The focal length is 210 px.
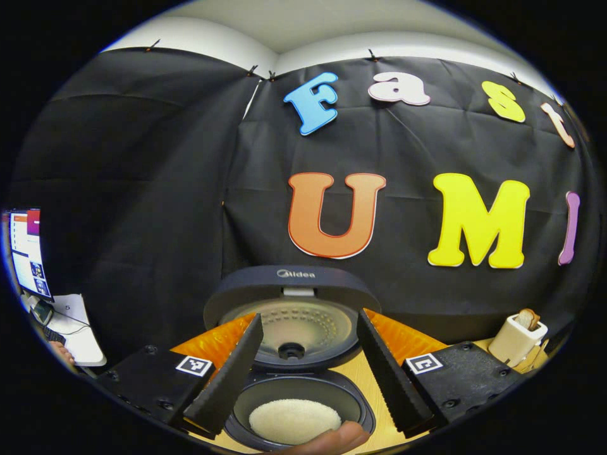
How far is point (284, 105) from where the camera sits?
0.678 meters

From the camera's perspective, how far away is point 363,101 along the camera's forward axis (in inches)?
20.93

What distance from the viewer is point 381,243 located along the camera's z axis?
492mm

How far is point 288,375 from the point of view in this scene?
0.225 metres

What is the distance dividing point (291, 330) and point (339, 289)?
0.100 metres

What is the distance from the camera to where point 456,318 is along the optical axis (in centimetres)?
38.0

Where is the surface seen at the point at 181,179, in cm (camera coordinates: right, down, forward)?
(-43.3, -19.3, 59.3)

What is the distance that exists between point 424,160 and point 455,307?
466mm

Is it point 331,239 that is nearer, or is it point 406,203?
point 406,203

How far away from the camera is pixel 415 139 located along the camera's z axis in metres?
0.453

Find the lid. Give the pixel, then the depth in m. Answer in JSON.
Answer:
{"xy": [292, 316], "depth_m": 0.196}

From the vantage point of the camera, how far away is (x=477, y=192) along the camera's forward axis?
365 mm

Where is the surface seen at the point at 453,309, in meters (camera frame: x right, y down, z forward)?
(0.406, 0.256, 0.386)

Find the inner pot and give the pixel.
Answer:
[353, 404]

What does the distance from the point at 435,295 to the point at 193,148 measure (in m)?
0.944

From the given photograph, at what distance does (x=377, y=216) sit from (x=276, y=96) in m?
0.724

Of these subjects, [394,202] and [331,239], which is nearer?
[394,202]

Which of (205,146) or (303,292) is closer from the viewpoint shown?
(303,292)

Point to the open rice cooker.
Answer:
(298, 385)

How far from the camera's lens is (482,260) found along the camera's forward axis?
1.182 ft
